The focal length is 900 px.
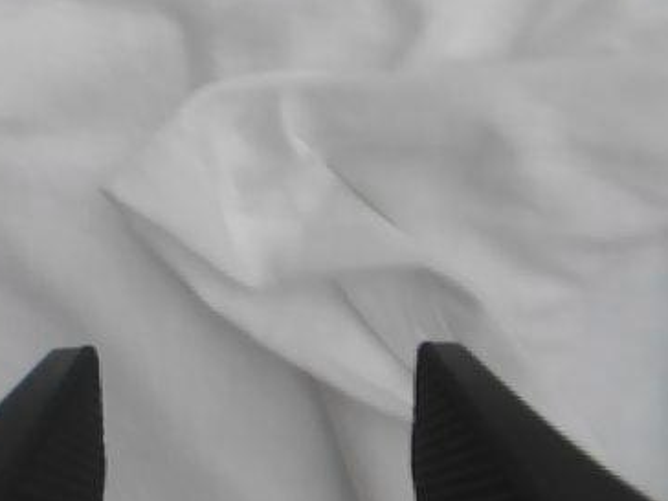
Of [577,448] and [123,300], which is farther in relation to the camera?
[123,300]

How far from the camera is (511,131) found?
0.211 metres

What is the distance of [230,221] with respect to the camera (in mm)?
217

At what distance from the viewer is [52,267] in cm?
22.3

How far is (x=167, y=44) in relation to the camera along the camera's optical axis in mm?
210

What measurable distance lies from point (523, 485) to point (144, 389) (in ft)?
0.512

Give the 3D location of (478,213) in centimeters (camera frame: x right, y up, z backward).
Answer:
(3.3, 0.9, -21.5)

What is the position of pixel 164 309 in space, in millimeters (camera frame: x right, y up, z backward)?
(-42, -15, -224)

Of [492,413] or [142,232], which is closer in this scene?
[492,413]

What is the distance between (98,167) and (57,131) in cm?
1.3

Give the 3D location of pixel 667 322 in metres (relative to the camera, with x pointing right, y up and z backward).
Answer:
(0.076, -0.016, -0.223)

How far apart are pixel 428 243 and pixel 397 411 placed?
43 millimetres

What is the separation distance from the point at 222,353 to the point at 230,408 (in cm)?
1.4

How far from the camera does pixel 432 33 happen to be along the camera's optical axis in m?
0.208

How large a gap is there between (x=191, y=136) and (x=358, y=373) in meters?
0.070

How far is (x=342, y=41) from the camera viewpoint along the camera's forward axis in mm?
208

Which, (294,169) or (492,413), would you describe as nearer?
(492,413)

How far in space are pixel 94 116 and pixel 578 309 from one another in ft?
0.407

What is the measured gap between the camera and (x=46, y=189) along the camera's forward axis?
8.63 inches

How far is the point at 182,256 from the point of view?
0.722 feet

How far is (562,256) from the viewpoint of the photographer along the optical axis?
21.9 cm
